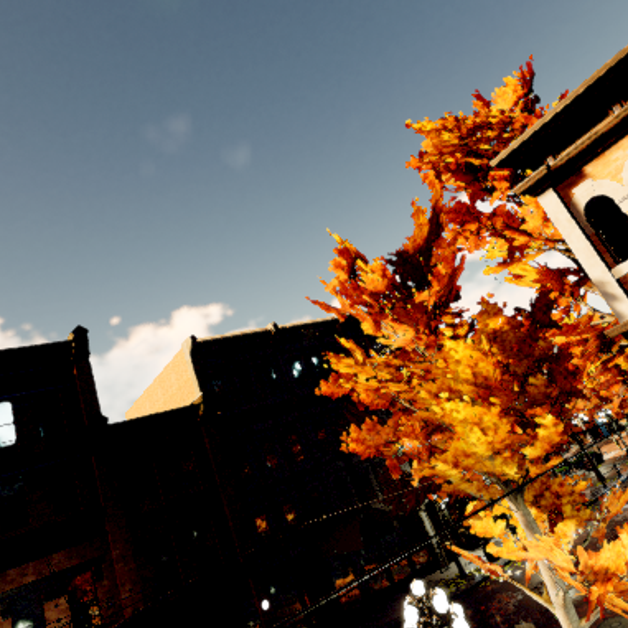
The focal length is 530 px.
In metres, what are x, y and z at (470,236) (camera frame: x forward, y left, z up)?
(16.79, -4.89, 2.56)

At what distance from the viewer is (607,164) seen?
28.3 ft

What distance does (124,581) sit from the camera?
20.5 m

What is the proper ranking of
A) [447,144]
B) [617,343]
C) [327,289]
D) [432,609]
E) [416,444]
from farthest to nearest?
[432,609], [447,144], [617,343], [327,289], [416,444]

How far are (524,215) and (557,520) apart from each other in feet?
30.8

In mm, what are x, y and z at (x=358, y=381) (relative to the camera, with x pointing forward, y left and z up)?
(11267, -893, -1315)

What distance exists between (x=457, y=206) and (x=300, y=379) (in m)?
16.2

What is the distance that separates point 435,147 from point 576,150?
9.77 m

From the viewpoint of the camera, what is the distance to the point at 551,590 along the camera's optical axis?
32.6 ft

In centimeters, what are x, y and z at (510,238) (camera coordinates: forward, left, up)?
(1857, -675, 276)

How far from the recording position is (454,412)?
30.6 ft

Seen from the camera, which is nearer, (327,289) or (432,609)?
(327,289)

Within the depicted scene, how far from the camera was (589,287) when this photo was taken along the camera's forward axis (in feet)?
65.2

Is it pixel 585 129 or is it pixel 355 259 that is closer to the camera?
pixel 585 129

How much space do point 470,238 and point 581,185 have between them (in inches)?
309

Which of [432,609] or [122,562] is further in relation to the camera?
[432,609]

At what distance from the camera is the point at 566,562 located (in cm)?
844

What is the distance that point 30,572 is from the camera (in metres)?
19.2

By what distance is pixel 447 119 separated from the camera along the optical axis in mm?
16533

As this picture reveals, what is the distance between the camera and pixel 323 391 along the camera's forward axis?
40.2 feet

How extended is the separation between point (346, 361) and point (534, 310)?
4097 millimetres

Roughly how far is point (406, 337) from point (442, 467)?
241 centimetres

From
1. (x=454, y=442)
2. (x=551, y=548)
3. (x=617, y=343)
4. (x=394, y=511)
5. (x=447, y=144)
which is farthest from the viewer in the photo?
(x=394, y=511)
